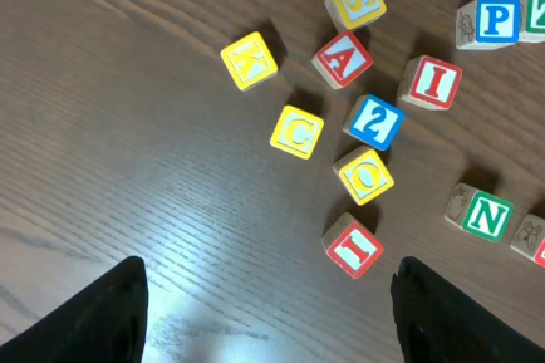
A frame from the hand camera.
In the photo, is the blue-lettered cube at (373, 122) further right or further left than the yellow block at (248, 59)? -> right
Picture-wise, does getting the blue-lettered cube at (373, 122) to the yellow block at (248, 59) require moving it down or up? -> up
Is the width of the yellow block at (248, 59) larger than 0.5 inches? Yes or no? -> Yes.
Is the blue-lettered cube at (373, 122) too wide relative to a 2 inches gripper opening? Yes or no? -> No.
